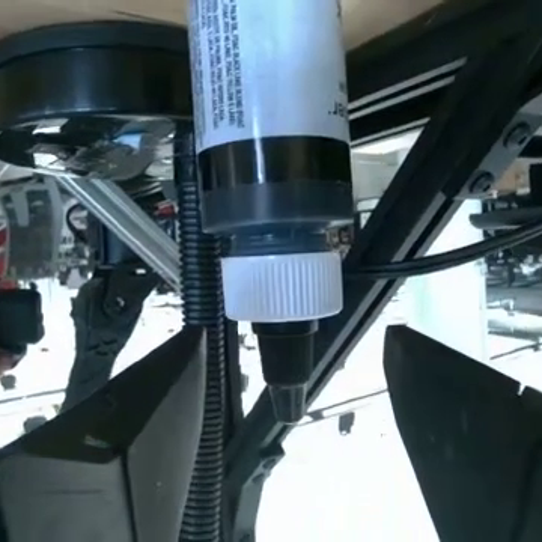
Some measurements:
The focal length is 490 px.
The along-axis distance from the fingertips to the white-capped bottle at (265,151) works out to 1.1 centimetres.
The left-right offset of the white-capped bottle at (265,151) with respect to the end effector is 1.0 centimetres left.
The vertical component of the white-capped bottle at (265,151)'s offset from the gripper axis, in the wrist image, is 4.2 centimetres up.
